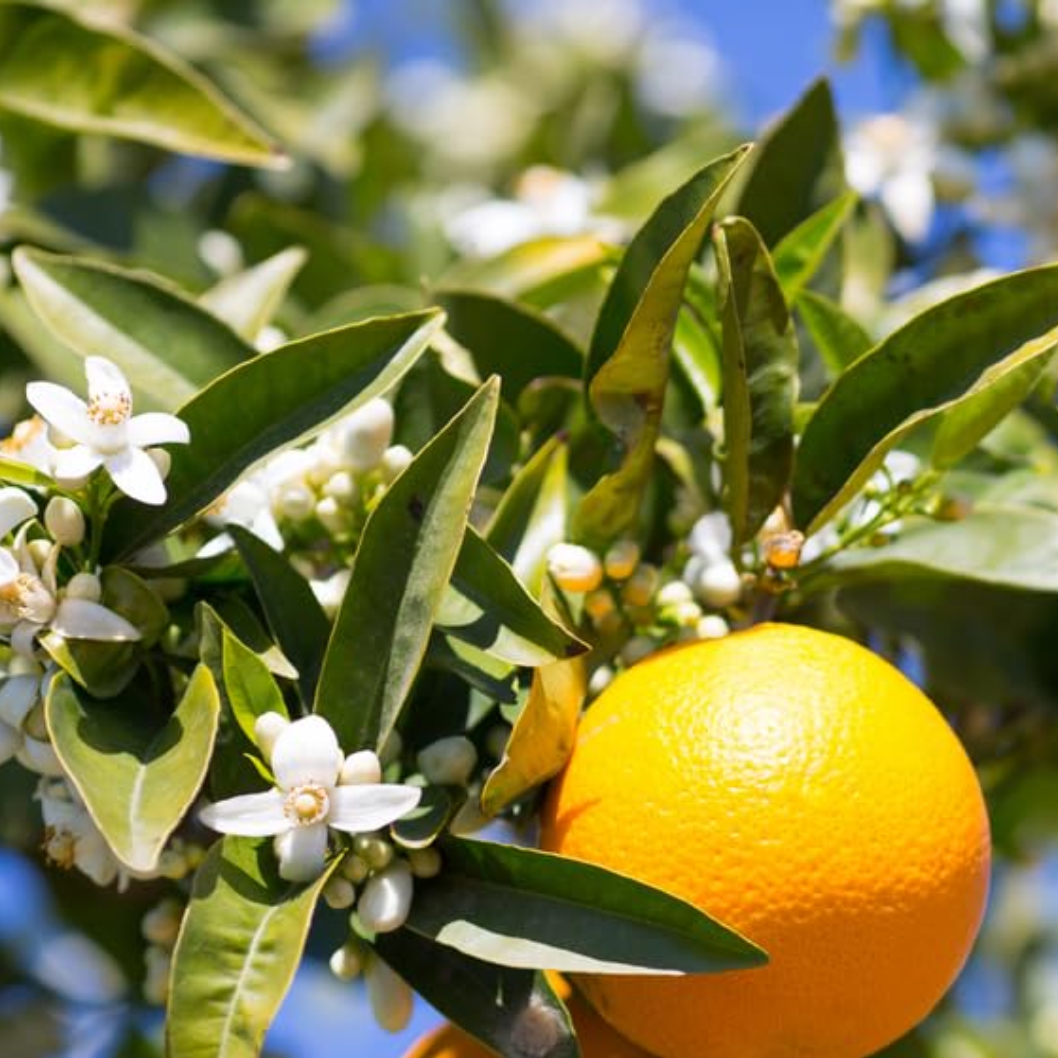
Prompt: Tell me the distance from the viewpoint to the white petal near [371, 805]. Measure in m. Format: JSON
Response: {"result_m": 0.508}

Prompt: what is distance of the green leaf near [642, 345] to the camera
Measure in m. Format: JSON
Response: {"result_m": 0.536}

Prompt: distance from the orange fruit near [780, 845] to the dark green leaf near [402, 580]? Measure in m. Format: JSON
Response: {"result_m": 0.078}

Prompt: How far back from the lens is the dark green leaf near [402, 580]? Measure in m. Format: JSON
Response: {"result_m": 0.521}

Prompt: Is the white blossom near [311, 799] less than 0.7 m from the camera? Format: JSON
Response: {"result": true}

